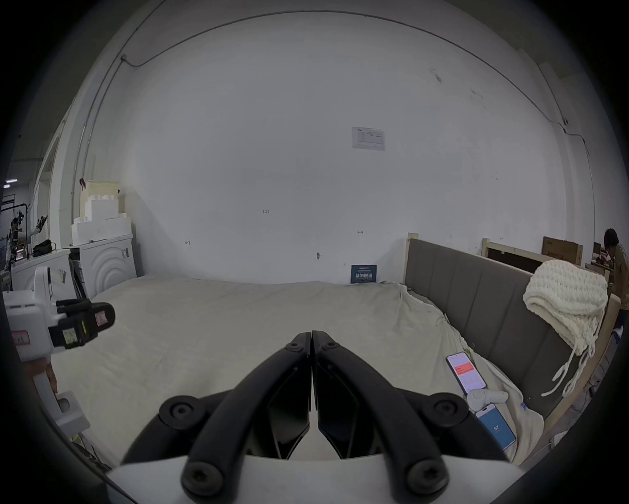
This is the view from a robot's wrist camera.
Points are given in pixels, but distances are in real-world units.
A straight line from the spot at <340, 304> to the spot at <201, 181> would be 123.2 cm long.
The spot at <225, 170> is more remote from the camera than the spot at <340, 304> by 22.7 cm.
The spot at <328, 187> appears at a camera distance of 113.2 cm.
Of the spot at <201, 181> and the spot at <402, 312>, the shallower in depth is the spot at <402, 312>.
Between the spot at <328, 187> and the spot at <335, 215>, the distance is 18.4 cm.
